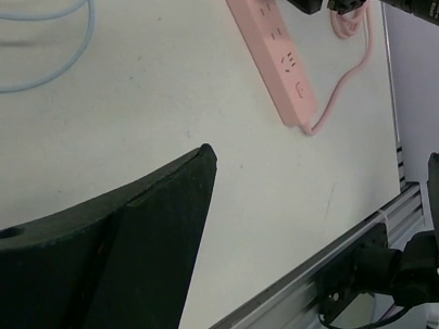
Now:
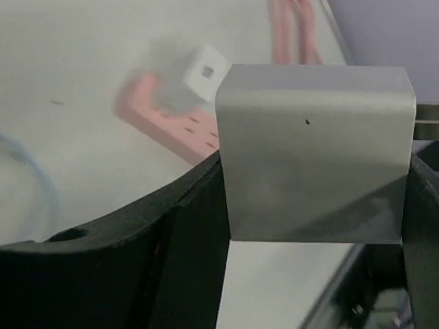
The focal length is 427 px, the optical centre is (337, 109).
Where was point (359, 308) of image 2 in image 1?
[335, 296]
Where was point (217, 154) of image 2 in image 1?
on the gripper
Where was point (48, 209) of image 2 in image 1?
[81, 31]
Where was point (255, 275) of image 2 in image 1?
[247, 208]
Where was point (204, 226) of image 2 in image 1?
on the gripper
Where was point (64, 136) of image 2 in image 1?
out of view
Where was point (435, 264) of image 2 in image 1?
on the gripper
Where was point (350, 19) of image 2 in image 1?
[402, 25]
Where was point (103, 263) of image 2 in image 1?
on the gripper
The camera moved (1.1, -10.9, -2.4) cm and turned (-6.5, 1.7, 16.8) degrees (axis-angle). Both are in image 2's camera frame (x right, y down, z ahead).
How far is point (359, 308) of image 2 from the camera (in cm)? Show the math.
In image 1: (335, 296)
Lens distortion: small
With the camera's turn undone = (335, 296) rotated by (6.5, -1.7, -16.8) degrees = (368, 236)
Parallax in y = 236 - 308 = -72 px
Pixels from centre = 236 - 109 = 127 px
Depth = (focal length · move down - pixels from centre · move ahead) / parallax = (427 · (-10.9) - 127 · (-2.4)) / (-72) = (-4654.3 - (-304.8)) / (-72) = -4349.5 / (-72) = 60.4 cm
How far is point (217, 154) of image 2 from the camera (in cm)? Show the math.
In image 1: it moves with the camera, so can't triangulate
Estimated depth ≈ 13.3 cm
